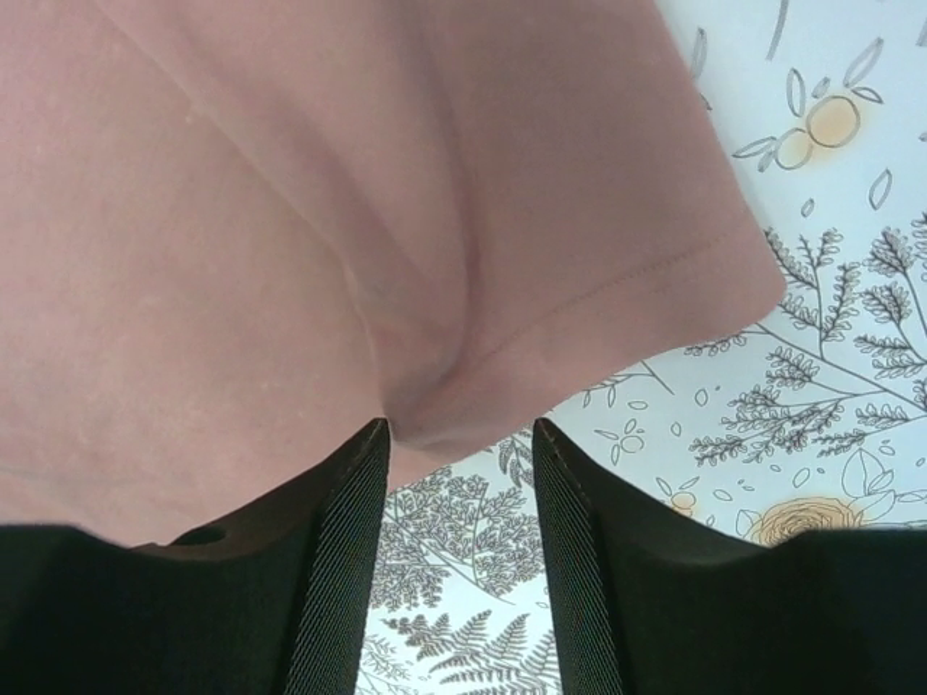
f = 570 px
In order to align with the cloth at (275, 203), should the arm translate left or right? Answer in a sentence.
=> In the photo, the cloth at (275, 203) is found to the left of the gripper.
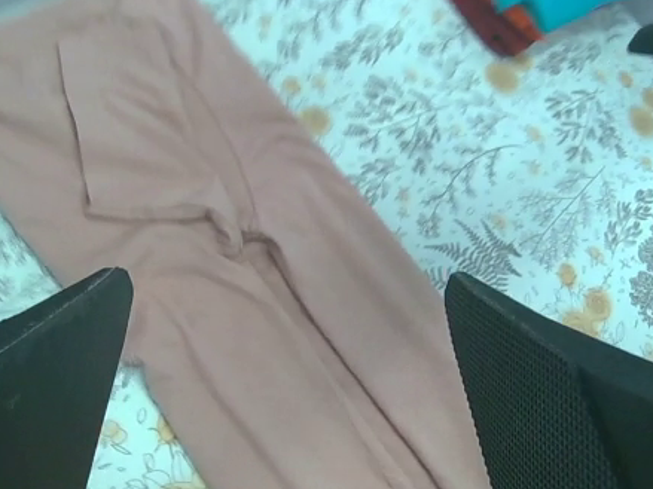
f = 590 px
In order to align with the pink fabric at (110, 118), should the arm translate left or right? Answer in a sentence.
=> In the photo, the pink fabric at (110, 118) is found to the left of the gripper.
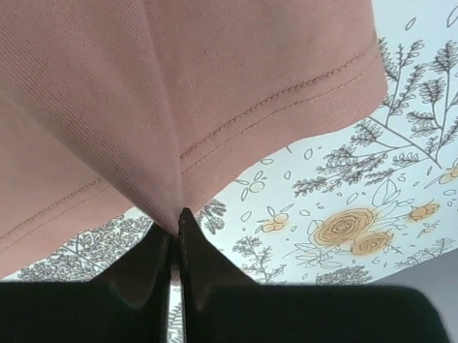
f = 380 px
In order to align with the cloth at (67, 76), should the arm translate left or right? Answer in a sentence.
=> In the photo, the cloth at (67, 76) is found to the left of the gripper.
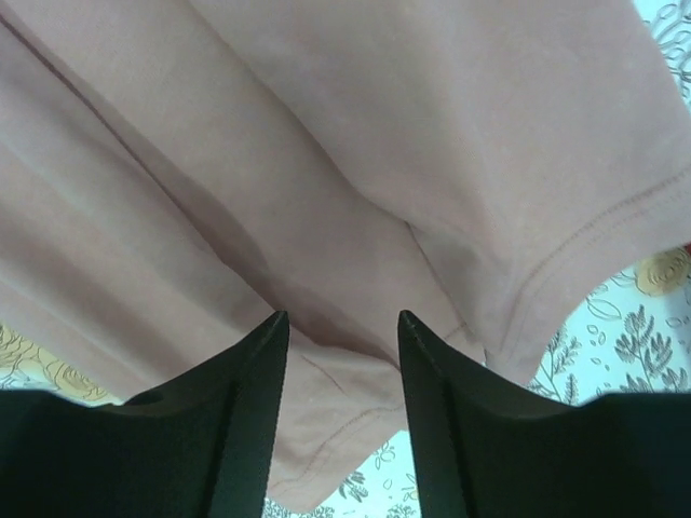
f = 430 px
In order to align with the pink fabric at (219, 162), should the arm translate left or right? Answer in a sentence.
=> In the photo, the pink fabric at (219, 162) is found to the left of the gripper.
